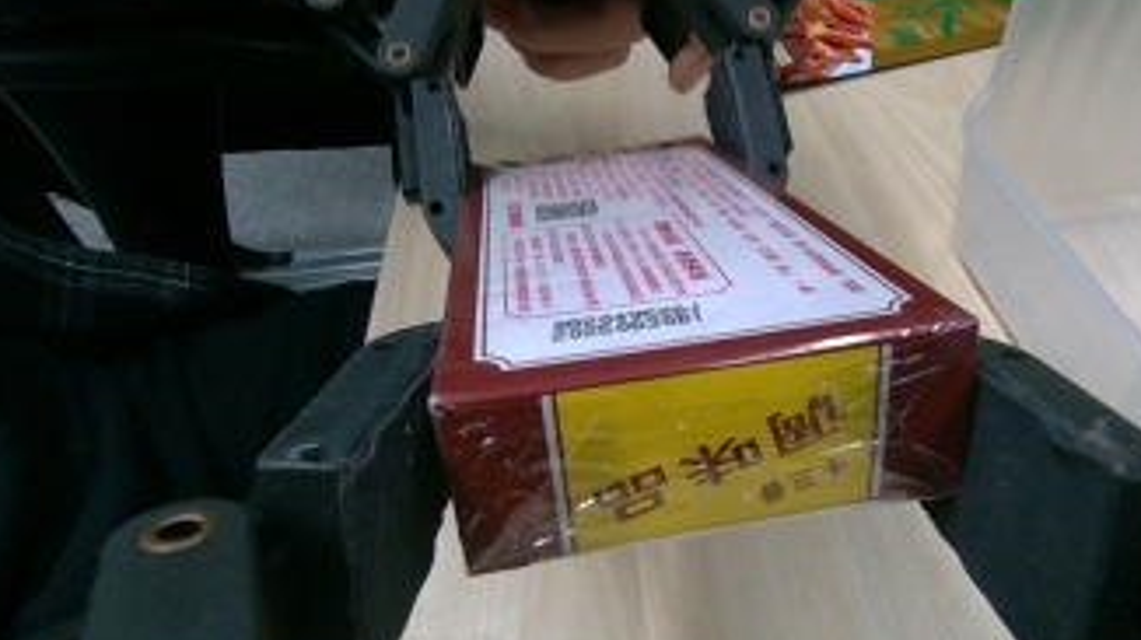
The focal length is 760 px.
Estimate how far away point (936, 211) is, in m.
0.288
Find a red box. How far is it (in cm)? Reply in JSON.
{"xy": [701, 379], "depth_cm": 7.5}
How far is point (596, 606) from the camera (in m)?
0.190
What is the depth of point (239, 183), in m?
1.509
